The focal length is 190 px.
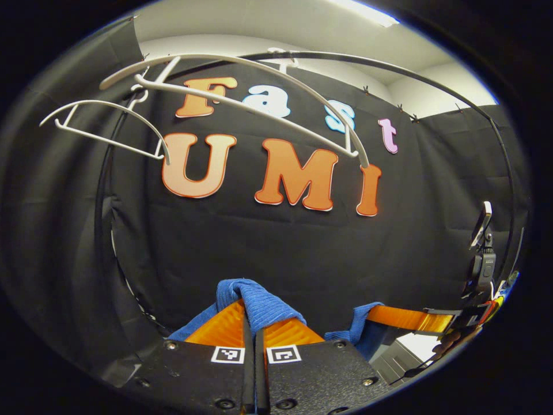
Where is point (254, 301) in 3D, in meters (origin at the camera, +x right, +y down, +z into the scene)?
(-0.014, 0.079, 0.119)

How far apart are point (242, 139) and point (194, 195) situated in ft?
1.078

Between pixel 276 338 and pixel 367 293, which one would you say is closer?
pixel 276 338

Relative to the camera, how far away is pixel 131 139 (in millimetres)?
581

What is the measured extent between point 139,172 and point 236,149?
444 millimetres

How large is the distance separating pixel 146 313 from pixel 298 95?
1476mm

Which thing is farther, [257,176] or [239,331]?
[257,176]

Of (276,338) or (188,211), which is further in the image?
(188,211)

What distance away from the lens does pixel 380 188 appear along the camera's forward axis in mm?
804

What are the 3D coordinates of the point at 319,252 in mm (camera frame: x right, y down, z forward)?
(189, 217, 761)

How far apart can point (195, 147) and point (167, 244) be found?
0.481 metres

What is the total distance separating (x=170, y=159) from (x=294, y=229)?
0.614 m

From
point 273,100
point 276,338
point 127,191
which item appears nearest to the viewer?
point 276,338

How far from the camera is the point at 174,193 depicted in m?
0.663

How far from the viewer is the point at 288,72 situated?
30.14 inches

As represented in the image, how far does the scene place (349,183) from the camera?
0.777 m

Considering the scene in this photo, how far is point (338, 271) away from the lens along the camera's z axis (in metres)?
0.775

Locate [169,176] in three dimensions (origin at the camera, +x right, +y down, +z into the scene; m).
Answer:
(-0.436, -0.147, 0.657)

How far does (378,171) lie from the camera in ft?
2.636

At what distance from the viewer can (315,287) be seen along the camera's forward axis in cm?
76.3

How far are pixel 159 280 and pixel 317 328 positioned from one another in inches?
33.14

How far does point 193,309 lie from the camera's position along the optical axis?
0.668 meters

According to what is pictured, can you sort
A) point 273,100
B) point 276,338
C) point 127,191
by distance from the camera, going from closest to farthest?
point 276,338, point 127,191, point 273,100
